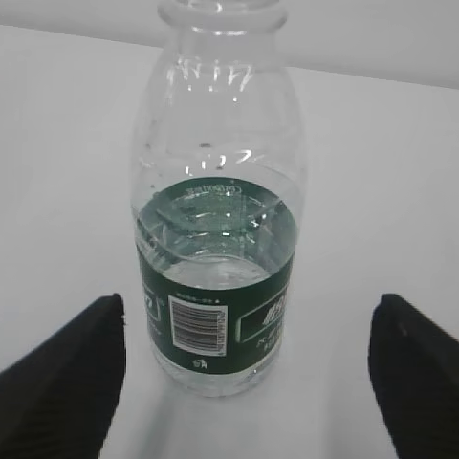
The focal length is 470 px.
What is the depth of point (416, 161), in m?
0.346
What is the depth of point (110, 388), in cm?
10.7
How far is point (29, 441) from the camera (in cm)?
6.9
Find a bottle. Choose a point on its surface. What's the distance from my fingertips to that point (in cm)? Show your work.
Where the fingertips would meet: at (246, 310), depth ≈ 12.1 cm
Bottle: at (220, 155), depth ≈ 33.8 cm
Forward = object depth - fingertip depth = 33.8 - 12.1 = 21.7 cm
Right of the fingertips ≈ -2.1 cm
Down from the fingertips ≈ -6.6 cm
Total distance = sqrt(forward^2 + right^2 + down^2) = sqrt(21.7^2 + (-2.1)^2 + (-6.6)^2) = 22.8 cm
